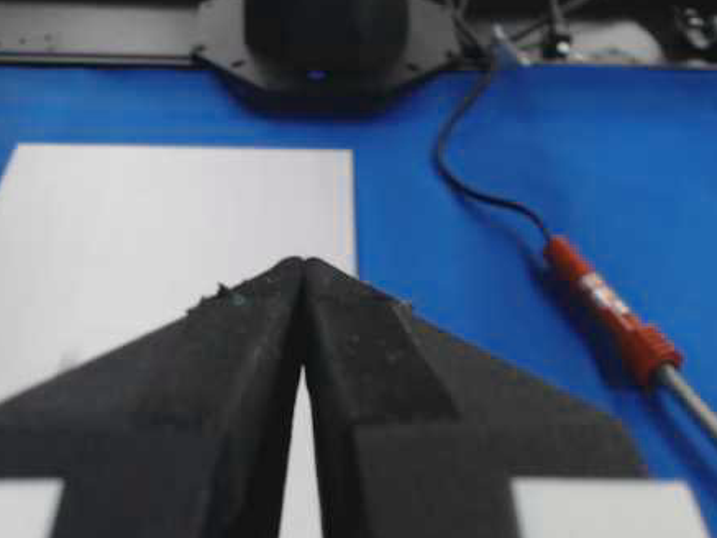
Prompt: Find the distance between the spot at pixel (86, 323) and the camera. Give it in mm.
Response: ~533 mm

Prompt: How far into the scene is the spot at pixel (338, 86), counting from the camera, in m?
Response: ~0.740 m

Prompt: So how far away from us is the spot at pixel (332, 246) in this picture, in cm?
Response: ~60.4 cm

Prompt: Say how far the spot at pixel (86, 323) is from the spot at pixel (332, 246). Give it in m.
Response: ~0.150 m

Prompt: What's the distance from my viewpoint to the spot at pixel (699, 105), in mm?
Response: ~786 mm

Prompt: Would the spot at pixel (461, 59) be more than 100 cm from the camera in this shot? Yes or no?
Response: no

